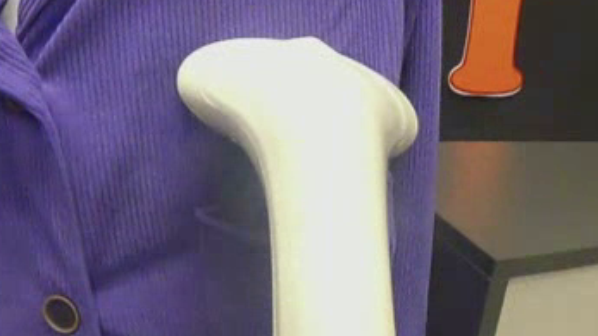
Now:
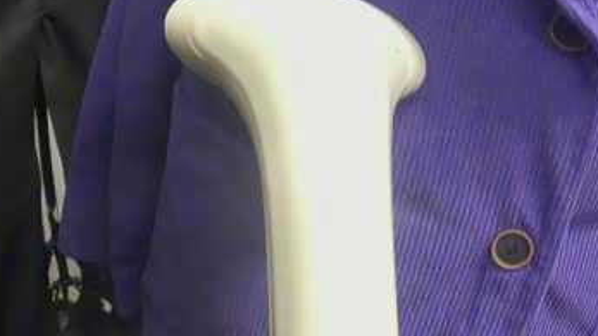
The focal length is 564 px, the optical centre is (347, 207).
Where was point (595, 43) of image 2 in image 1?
[18, 100]
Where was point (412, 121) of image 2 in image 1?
out of view
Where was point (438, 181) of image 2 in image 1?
out of view
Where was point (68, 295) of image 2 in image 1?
out of view
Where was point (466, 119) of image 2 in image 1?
out of view
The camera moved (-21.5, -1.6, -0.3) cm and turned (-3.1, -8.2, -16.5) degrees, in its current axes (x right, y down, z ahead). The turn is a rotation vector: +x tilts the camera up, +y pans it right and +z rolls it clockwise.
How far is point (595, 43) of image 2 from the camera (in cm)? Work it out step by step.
Same point in image 1: (18, 100)
Lens distortion: too large to triangulate
Estimated depth ~ 24.8 cm
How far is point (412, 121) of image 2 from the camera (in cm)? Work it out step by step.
Same point in image 1: out of view, so can't triangulate
Estimated depth ~ 28.0 cm
